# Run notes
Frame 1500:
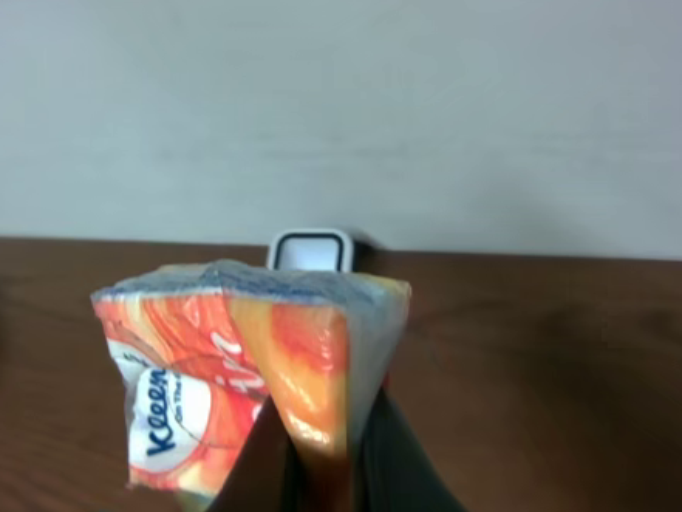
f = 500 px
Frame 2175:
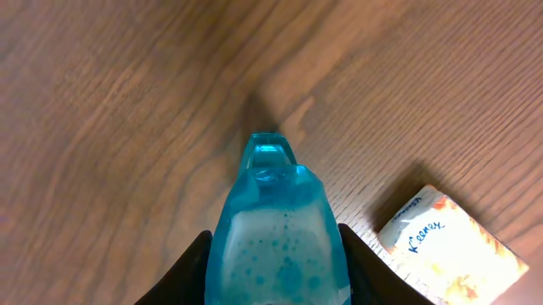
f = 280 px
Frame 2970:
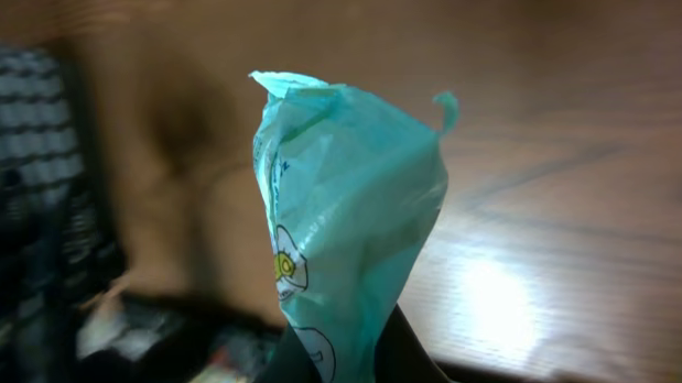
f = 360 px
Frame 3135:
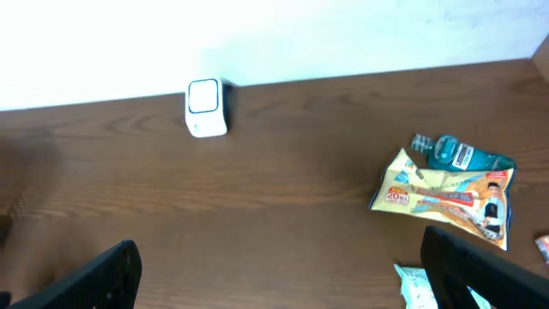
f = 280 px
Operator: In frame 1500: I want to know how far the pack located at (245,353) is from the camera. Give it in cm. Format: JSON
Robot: {"estimate_cm": 9.4}
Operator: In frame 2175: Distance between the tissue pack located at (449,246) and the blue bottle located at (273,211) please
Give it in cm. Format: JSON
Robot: {"estimate_cm": 16.2}
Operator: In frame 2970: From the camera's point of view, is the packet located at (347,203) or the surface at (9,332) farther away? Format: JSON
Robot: {"estimate": "surface at (9,332)"}
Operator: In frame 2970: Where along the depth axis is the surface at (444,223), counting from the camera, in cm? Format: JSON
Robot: {"estimate_cm": 30.9}
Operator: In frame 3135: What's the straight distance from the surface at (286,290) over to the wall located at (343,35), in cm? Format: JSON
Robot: {"estimate_cm": 53.6}
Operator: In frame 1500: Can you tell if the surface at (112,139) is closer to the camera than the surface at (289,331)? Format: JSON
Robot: {"estimate": false}
